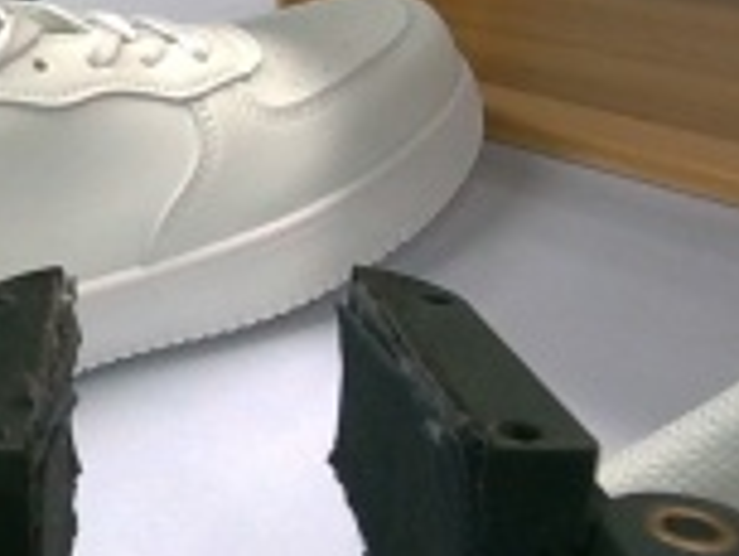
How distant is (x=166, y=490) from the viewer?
25.8 cm

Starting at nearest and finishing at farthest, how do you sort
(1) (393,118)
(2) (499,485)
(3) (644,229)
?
(2) (499,485) < (1) (393,118) < (3) (644,229)

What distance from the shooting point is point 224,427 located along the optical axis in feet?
0.90

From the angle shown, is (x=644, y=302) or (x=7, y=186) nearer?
(x=7, y=186)

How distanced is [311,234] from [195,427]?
0.06 metres

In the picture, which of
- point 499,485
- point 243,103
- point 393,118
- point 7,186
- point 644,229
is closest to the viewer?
point 499,485

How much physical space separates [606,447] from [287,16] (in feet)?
0.49

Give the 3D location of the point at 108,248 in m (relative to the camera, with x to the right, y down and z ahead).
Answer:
(-0.067, -0.008, 0.265)

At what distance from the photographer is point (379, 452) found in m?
0.10

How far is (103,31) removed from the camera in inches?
10.73

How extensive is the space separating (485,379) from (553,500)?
12 mm

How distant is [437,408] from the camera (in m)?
0.08

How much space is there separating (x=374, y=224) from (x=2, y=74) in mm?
114

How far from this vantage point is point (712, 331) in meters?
0.30

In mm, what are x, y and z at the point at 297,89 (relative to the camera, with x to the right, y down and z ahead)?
(-20, -51, 286)

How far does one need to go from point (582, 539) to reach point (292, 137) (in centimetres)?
21.4

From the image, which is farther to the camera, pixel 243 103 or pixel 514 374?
pixel 243 103

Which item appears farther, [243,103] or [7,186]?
[243,103]

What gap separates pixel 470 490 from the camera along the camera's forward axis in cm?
7.8

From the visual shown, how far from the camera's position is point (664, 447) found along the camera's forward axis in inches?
5.89

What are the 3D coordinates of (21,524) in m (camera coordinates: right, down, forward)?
(-0.024, 0.018, 0.071)

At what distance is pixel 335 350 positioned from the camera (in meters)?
0.30
